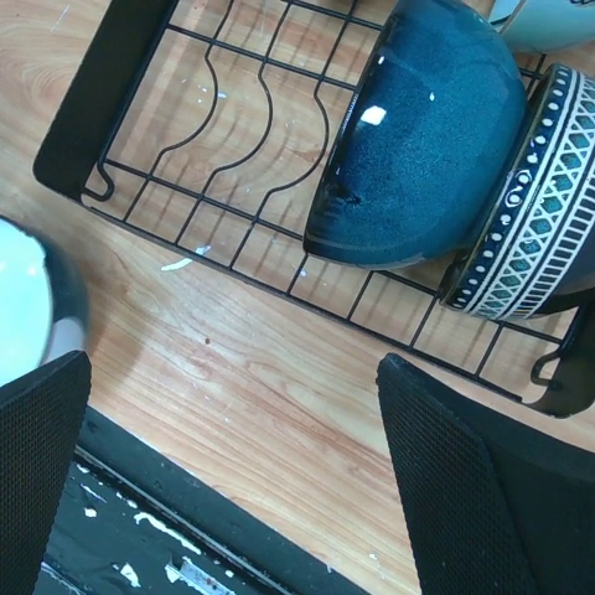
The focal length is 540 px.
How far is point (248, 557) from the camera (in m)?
0.311
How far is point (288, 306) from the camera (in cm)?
31.6
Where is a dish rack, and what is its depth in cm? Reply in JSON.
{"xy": [193, 210], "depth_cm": 31.9}
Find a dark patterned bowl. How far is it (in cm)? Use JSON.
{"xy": [573, 226], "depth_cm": 18.7}
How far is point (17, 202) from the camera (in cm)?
35.9
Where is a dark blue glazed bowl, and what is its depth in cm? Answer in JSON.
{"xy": [434, 117], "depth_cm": 18.2}
